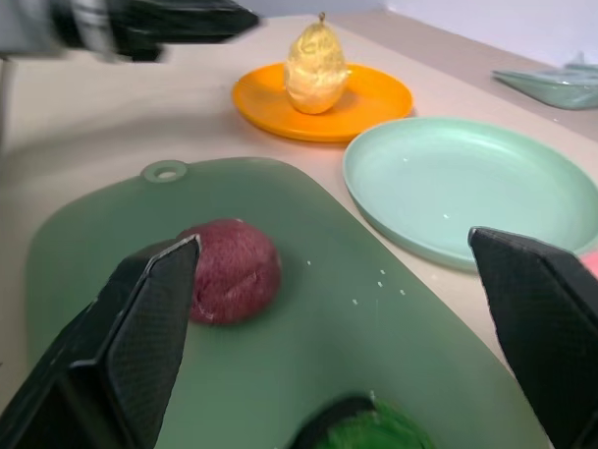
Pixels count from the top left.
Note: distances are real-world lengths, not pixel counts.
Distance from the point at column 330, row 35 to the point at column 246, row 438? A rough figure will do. 0.36 meters
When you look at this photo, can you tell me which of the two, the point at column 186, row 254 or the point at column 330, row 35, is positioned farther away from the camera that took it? the point at column 330, row 35
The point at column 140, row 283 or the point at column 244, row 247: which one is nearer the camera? the point at column 140, row 283
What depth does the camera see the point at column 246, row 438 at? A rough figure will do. 0.17 meters
